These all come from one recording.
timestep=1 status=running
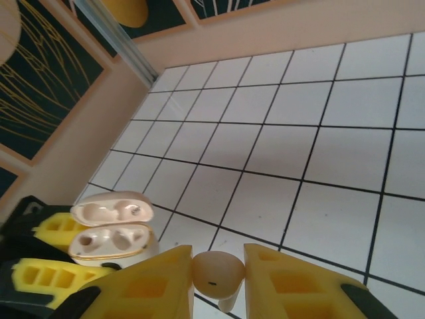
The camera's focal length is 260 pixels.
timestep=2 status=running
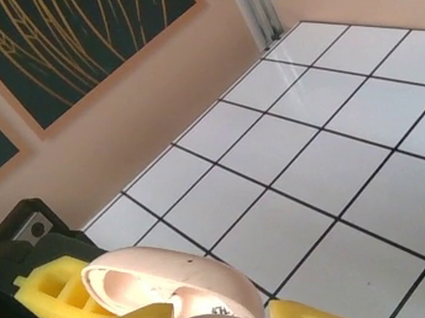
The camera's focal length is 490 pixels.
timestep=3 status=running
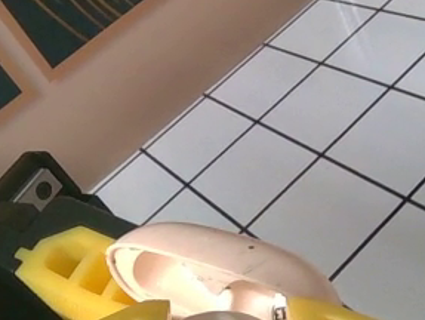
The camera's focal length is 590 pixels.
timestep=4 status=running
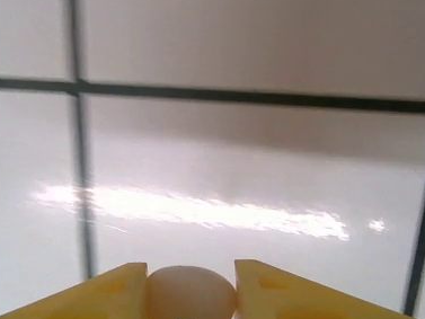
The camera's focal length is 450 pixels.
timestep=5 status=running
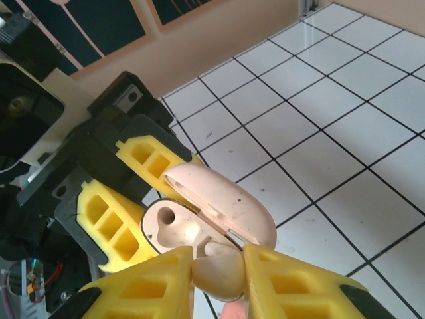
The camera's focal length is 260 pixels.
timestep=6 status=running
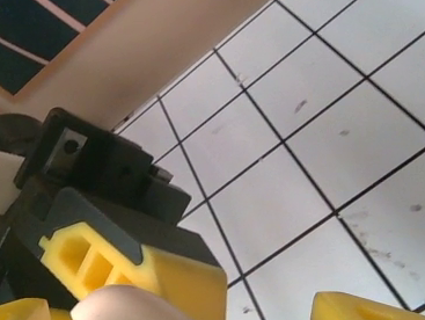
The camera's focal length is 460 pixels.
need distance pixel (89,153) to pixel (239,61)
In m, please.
0.428 m
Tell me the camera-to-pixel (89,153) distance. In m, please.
0.172 m
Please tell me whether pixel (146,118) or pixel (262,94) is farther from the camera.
Pixel (146,118)
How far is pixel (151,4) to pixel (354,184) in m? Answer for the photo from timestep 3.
0.355 m
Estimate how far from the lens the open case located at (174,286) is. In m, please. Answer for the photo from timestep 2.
0.122 m
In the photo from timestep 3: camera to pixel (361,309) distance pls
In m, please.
0.421 m
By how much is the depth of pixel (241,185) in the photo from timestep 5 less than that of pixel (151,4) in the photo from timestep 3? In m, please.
0.274 m
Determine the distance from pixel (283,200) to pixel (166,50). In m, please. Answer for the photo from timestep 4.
0.054 m
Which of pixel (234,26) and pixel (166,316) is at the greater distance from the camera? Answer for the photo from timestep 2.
Pixel (234,26)
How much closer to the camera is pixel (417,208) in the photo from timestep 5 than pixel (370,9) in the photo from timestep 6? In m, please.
0.151 m
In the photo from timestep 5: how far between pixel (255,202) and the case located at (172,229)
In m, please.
0.039 m
